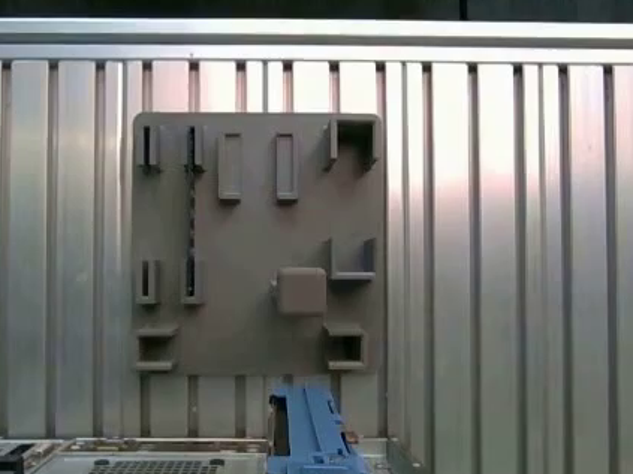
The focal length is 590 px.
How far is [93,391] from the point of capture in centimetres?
47.3

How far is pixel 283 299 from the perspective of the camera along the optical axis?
350 mm

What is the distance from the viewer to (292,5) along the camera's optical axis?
1355 millimetres

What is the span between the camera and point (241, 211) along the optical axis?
0.486 meters

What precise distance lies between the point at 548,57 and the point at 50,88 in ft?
1.406

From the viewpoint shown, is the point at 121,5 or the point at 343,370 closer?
the point at 343,370

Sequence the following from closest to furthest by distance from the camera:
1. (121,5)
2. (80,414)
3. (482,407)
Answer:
1. (80,414)
2. (482,407)
3. (121,5)

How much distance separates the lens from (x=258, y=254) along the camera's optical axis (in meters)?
0.486

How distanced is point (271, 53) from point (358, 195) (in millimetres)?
142

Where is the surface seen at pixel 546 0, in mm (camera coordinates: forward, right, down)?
(1420, 526, -540)

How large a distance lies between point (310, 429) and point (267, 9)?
1.304m

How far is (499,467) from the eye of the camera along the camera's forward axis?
0.498m

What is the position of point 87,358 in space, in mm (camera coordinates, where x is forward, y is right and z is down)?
(475, -191, 101)

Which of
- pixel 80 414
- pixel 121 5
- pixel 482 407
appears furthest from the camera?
pixel 121 5

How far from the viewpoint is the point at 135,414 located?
47.3 cm

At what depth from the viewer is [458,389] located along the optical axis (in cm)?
50.1

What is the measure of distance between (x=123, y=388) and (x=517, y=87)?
424 mm

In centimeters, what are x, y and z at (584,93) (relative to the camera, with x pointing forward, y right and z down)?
(53.4, 23.1, -12.4)

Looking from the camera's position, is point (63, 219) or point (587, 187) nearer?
point (63, 219)

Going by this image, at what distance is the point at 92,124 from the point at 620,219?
45.9 cm

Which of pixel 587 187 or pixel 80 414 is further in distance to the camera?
pixel 587 187

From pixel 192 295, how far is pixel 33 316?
0.138 metres

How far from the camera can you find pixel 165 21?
1.659 ft
